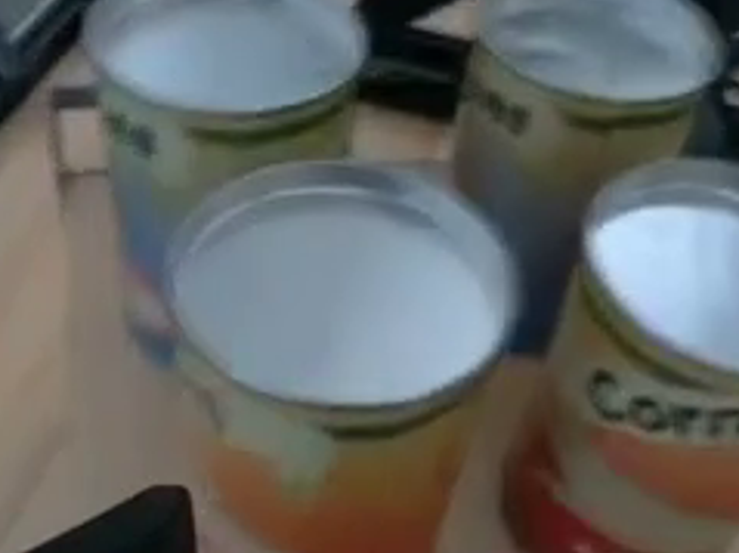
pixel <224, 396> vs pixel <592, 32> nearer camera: Pixel <224, 396>.
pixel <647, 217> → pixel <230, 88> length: 10 centimeters.
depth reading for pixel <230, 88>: 24 centimeters.
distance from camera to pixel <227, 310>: 19 centimeters.
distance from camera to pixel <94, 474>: 27 centimeters.
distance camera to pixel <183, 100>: 23 centimeters.
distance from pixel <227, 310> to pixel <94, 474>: 11 centimeters.
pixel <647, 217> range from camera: 22 centimeters.
